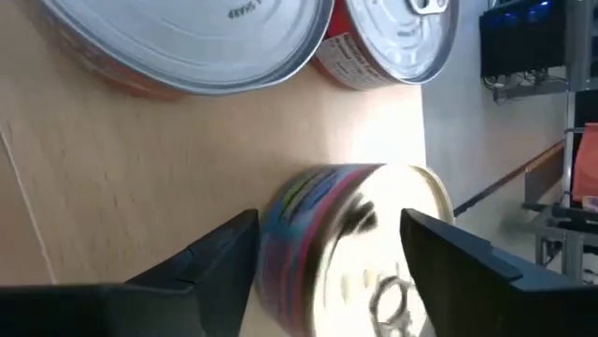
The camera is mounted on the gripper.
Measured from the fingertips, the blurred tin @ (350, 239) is 0.01 m away.
